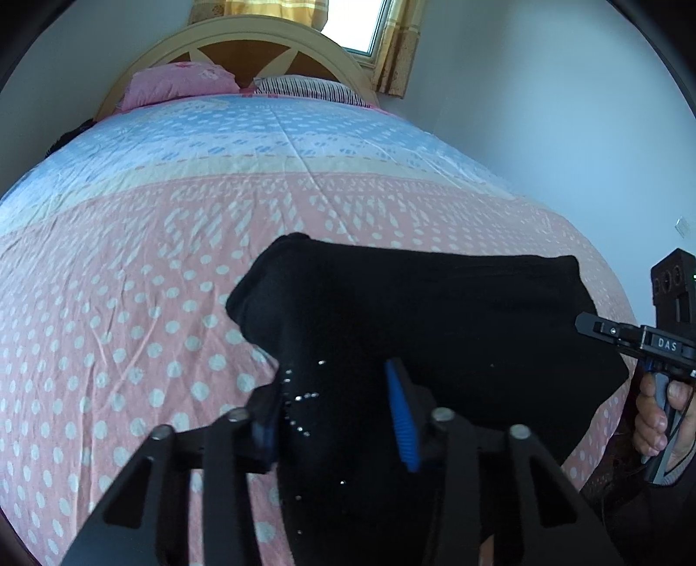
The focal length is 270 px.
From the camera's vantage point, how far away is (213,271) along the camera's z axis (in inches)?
6.83

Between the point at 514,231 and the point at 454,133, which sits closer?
the point at 514,231

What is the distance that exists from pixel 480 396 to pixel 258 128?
0.586m

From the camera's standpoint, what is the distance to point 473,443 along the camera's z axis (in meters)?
0.060

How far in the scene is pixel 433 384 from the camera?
0.118 m

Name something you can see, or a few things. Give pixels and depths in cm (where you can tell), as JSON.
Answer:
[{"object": "bunched fold bearing small rhinestones", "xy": [299, 396], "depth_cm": 9.2}, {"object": "polka-dot pink quilt", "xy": [130, 283], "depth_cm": 14.8}, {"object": "striped pillow", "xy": [308, 87], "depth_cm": 108.6}, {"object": "folded black pants", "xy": [435, 314]}, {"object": "pink pillow", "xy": [178, 83]}, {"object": "headboard", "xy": [269, 44]}]

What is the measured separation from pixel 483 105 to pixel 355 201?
6.441ft

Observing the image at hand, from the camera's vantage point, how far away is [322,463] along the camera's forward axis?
76 millimetres

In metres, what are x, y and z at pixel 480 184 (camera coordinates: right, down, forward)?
(0.320, -0.258, 0.508)

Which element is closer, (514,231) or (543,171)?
(514,231)

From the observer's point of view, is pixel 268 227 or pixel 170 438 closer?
pixel 170 438

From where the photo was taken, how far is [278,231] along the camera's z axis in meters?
0.218

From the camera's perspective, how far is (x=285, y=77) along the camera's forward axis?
1083 mm

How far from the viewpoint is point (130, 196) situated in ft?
0.714

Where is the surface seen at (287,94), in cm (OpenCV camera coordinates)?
(-26.6, -104.1, 105.5)

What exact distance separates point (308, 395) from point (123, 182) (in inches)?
14.07

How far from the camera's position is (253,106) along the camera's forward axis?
70.0 cm

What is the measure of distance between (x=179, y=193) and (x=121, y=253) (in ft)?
0.338
